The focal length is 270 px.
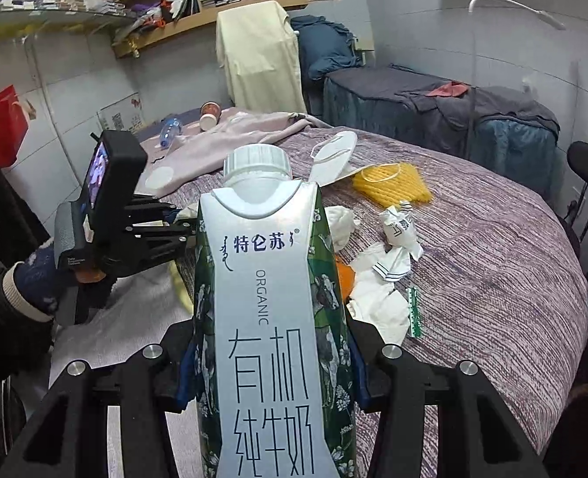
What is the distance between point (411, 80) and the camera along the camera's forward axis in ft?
3.800

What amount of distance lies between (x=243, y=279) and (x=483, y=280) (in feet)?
0.760

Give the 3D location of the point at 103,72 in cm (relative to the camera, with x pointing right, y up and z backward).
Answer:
(-124.5, 111.5, -120.9)

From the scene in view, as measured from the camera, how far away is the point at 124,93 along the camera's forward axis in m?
1.486

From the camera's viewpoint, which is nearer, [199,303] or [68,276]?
[199,303]

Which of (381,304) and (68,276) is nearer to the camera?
(68,276)

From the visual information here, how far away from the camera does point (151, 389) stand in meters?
0.057

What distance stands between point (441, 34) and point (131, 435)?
2076 millimetres

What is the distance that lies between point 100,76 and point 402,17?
91.60 inches

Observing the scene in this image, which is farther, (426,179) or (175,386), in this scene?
(426,179)

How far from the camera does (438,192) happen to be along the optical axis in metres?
0.320

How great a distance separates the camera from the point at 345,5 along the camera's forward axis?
1.969m

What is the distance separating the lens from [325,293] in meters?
0.081

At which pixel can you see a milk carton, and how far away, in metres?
(272, 345), 0.073 metres

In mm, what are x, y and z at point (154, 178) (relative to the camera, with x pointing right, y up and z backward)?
(-311, 135, -539)

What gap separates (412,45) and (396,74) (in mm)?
585

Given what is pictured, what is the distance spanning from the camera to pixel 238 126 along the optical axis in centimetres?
72.2

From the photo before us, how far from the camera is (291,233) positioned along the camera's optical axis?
8.7 centimetres
